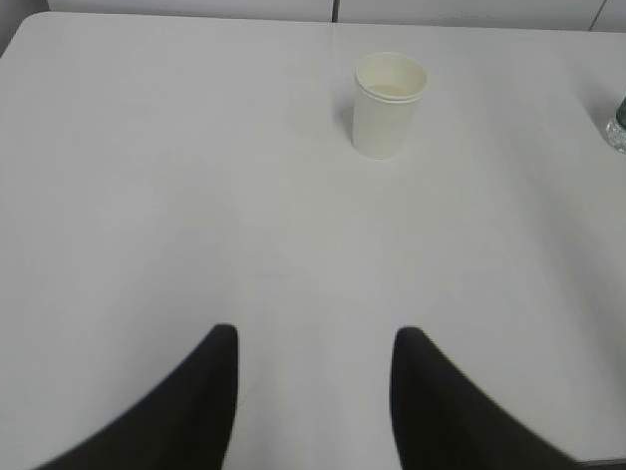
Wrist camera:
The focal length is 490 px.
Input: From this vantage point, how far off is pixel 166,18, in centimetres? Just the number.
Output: 62.8
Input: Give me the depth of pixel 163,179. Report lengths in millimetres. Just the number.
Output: 454
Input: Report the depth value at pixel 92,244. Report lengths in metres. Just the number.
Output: 0.403
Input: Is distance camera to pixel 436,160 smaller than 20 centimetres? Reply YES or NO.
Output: NO
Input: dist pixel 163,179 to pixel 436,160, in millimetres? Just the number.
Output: 269
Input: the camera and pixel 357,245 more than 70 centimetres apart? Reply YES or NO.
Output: NO
